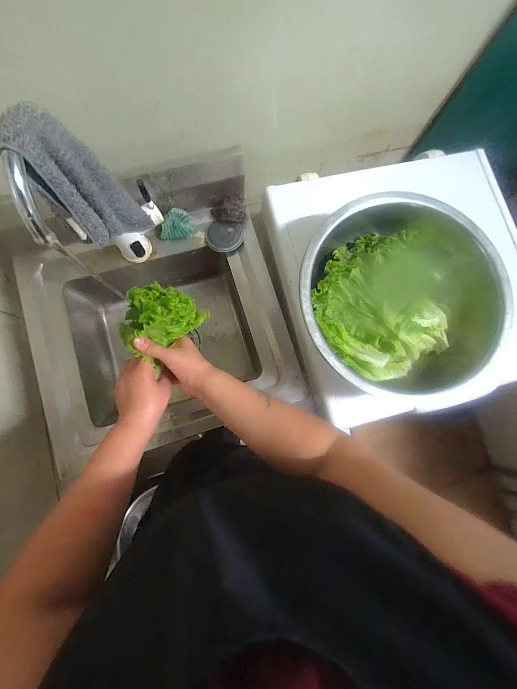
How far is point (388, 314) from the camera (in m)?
0.485
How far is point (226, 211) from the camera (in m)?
0.622
